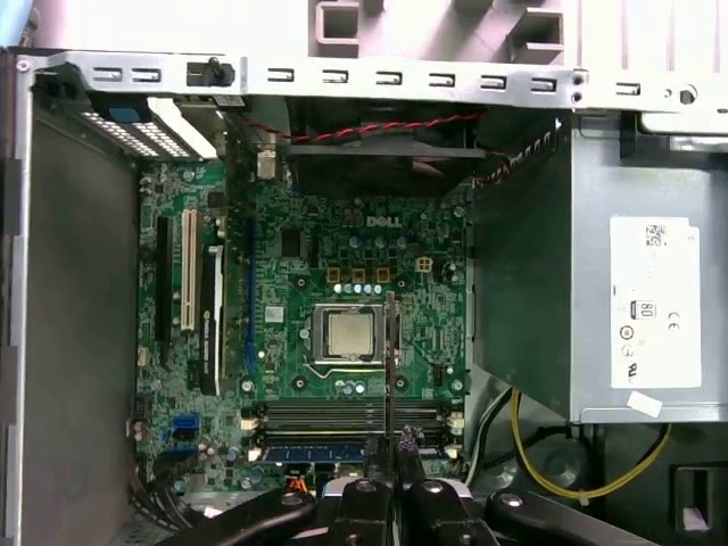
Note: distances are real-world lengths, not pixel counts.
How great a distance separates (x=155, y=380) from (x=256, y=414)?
0.079 m

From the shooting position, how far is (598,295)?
204mm

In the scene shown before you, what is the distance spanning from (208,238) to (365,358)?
0.146 metres

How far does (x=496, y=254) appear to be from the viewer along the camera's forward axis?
0.998 feet

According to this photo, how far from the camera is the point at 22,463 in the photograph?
7.20 inches

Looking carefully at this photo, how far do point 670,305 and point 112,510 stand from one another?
0.356m

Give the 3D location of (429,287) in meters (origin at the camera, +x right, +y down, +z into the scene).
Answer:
(0.051, 0.006, 0.344)

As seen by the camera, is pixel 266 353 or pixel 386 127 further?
pixel 266 353

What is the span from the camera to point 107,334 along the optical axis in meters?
0.295

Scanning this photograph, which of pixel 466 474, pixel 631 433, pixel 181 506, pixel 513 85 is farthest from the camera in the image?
pixel 466 474

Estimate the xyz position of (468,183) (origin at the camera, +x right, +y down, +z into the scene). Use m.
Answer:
(0.082, -0.074, 0.349)

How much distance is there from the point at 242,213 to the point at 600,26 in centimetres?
32.6

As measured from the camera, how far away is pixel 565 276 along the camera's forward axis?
0.686ft

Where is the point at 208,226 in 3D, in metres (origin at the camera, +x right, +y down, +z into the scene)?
(-0.113, -0.038, 0.332)

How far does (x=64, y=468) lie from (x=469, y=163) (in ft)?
0.892

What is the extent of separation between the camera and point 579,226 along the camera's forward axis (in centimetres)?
20.4

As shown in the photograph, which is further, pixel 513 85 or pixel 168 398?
pixel 168 398

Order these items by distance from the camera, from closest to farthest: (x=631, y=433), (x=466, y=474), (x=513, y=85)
(x=513, y=85), (x=631, y=433), (x=466, y=474)

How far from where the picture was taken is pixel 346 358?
33.3 centimetres

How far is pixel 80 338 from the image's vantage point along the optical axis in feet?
0.866

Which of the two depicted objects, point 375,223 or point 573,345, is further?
point 375,223

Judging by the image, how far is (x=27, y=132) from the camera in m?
0.184

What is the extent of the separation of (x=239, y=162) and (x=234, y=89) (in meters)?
0.112
